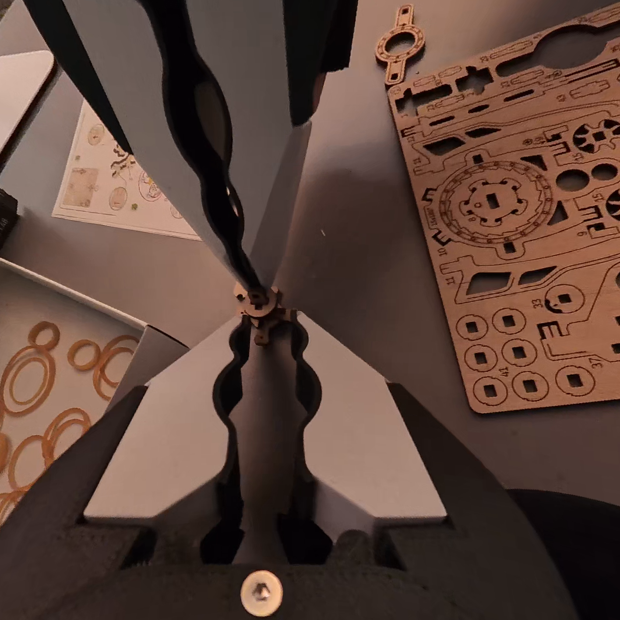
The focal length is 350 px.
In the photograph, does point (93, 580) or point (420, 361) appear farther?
point (420, 361)

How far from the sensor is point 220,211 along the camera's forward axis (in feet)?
0.42

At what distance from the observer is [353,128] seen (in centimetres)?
19.8

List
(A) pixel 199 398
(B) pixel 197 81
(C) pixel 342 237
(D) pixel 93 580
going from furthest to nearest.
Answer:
(C) pixel 342 237, (B) pixel 197 81, (A) pixel 199 398, (D) pixel 93 580

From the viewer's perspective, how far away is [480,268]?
0.15 m

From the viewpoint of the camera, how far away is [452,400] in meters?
0.13

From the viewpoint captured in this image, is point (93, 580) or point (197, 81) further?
point (197, 81)

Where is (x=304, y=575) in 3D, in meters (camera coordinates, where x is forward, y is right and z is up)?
(0.048, -0.001, -0.039)

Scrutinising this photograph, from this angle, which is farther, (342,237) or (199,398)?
(342,237)

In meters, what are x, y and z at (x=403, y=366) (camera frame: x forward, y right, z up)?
(0.141, 0.036, -0.023)

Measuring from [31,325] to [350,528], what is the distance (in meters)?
0.23

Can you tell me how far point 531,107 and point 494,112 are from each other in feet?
0.04

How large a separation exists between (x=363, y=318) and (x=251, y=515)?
0.303 feet

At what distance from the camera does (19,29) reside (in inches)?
14.95

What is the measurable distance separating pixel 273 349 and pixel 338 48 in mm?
106

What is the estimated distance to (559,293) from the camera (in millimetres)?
138

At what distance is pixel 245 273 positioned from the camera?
141mm

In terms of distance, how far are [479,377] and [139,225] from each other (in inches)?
7.78

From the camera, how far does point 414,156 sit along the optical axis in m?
0.18

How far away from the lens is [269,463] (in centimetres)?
13.7

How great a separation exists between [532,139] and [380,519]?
0.17 metres

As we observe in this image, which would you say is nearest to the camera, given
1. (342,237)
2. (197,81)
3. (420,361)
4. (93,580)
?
(93,580)

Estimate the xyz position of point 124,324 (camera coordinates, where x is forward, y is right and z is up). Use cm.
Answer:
(18.2, -10.2, -0.8)
